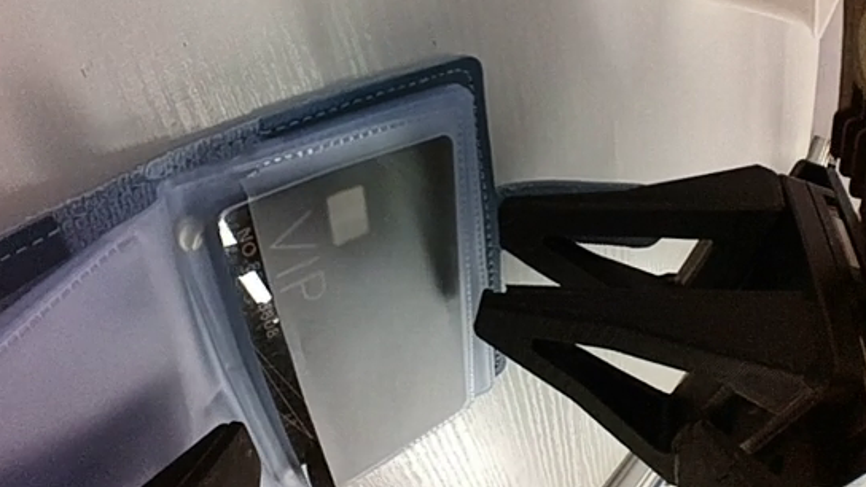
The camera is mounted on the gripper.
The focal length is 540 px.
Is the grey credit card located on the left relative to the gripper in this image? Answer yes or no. Yes.
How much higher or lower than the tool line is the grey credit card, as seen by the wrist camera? Up: 2.2 centimeters.
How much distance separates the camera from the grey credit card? About 11.2 centimeters.
